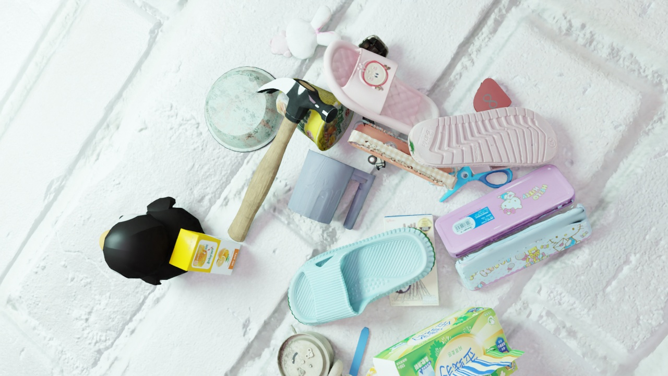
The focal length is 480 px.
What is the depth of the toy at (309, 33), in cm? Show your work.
Endpoints: (270, 44), (331, 14)
True size ~ 11.9 cm
Size in the image = sqrt((331 - 270)**2 + (44 - 14)**2) = 68 px
Distance = focal length * true size / size in the image = 480 * 11.9 / 68 = 84.0 cm
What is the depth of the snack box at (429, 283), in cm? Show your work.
Endpoints: (408, 215), (414, 306)
True size ~ 15.2 cm
Size in the image = sqrt((414 - 408)**2 + (306 - 215)**2) = 91 px
Distance = focal length * true size / size in the image = 480 * 15.2 / 91 = 80.2 cm
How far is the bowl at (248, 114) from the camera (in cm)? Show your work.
Endpoints: (243, 66), (243, 152)
True size ~ 15.3 cm
Size in the image = 152 - 66 = 86 px
Distance = focal length * true size / size in the image = 480 * 15.3 / 86 = 85.4 cm
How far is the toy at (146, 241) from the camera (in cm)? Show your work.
Endpoints: (113, 270), (198, 219)
True size ~ 16.6 cm
Size in the image = sqrt((198 - 113)**2 + (270 - 219)**2) = 99 px
Distance = focal length * true size / size in the image = 480 * 16.6 / 99 = 80.5 cm
